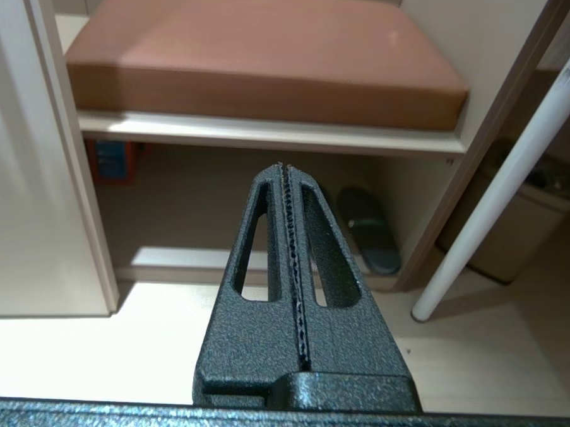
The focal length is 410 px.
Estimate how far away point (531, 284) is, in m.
1.053
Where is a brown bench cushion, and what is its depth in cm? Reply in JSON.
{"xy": [184, 49], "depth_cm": 70.8}
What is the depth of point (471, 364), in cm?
88.0
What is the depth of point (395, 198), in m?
0.995
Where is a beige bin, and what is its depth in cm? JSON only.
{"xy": [554, 186], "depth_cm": 86.0}
